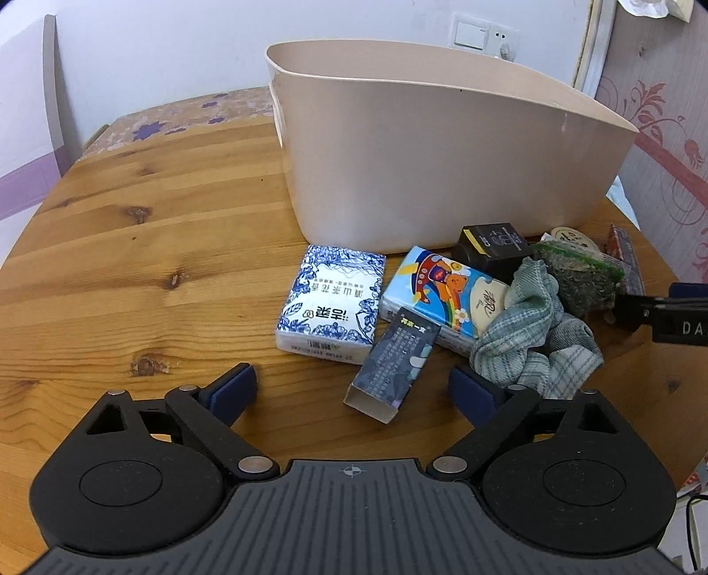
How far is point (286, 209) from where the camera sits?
0.826ft

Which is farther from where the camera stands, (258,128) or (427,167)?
(258,128)

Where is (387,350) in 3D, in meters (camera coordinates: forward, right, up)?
(0.148, 0.016, -0.027)

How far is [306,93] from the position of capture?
128 millimetres

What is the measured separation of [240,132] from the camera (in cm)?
36.4

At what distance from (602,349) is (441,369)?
0.124 m

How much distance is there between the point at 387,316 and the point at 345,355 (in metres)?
0.032

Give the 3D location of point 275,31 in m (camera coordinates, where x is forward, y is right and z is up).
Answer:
(0.447, -0.141, 0.469)

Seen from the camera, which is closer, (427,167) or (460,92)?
(460,92)

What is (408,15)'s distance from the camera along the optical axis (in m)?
0.463

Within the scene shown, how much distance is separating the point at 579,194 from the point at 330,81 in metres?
0.208

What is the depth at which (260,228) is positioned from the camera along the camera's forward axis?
23.6cm

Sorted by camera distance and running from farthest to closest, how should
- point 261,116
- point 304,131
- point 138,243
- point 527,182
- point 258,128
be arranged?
point 261,116
point 258,128
point 138,243
point 527,182
point 304,131

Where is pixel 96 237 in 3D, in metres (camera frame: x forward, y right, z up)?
(0.227, -0.229, 0.048)

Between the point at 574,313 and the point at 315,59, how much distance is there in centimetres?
30.3

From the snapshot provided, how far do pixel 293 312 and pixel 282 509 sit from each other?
11.9 cm

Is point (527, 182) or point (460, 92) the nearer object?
point (460, 92)

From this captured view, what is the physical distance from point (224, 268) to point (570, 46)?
0.923m

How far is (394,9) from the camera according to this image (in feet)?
1.477

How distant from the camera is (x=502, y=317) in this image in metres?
0.148

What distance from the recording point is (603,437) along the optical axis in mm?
58

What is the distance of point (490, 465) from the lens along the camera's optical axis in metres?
0.063

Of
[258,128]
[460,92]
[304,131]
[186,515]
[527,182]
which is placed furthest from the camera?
[258,128]
